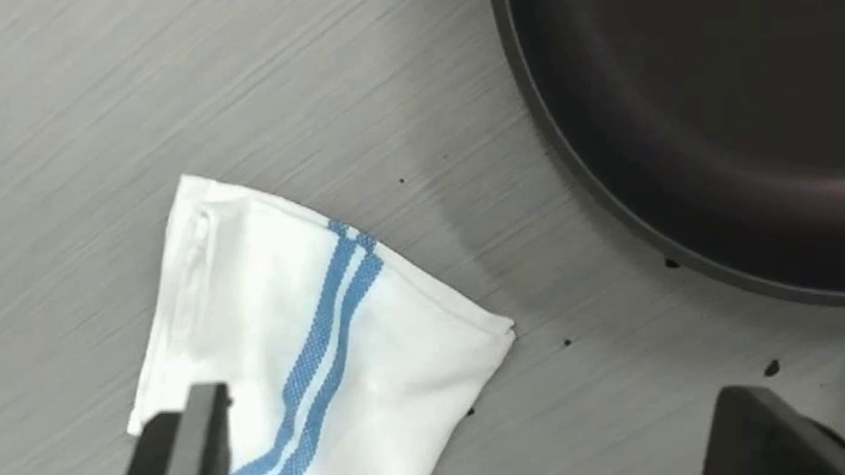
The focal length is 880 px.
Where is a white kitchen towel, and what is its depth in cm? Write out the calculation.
Location: (355, 353)
Endpoints: (158, 296), (435, 460)
Size in pixels = sqrt((435 - 158)^2 + (460 - 296)^2) = 322 px
Physical size ≈ 15.3 cm
Distance from the camera = focal length * physical size / size in pixels = 880 * 15.3 / 322 = 41.8 cm
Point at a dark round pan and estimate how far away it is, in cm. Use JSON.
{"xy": [786, 41], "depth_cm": 35.5}
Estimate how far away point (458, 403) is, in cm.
41.1
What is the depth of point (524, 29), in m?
0.319
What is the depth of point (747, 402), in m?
0.152
